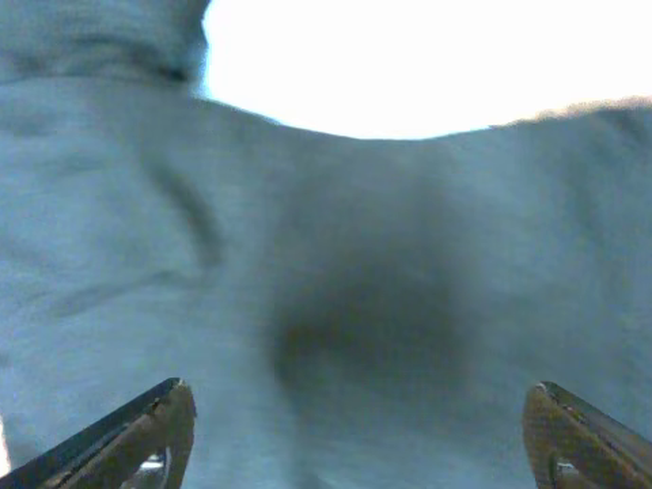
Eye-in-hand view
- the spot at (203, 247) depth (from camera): 18 centimetres
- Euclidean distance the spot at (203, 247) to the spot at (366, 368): 8 centimetres
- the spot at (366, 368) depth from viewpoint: 17 centimetres
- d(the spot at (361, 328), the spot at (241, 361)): 5 centimetres
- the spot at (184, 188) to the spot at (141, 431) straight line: 12 centimetres
